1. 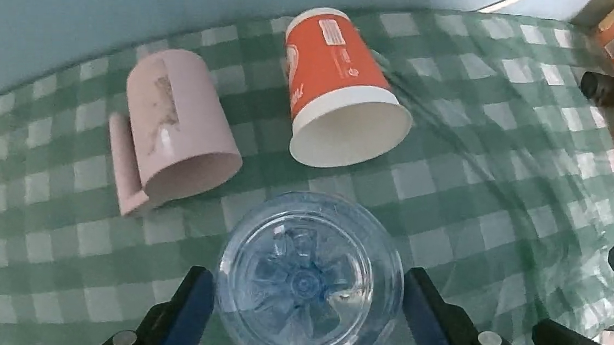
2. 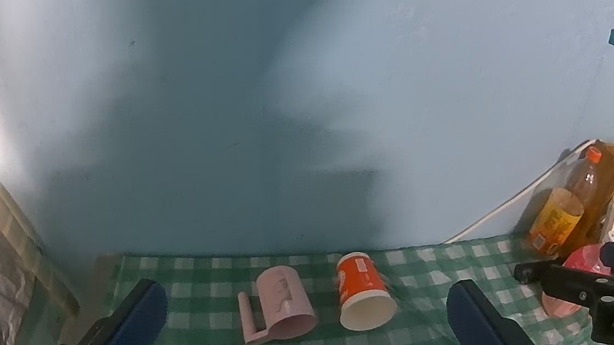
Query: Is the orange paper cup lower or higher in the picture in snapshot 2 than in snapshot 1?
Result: Lower
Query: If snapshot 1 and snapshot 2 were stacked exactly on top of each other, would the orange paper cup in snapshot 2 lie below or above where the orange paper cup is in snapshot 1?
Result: Below
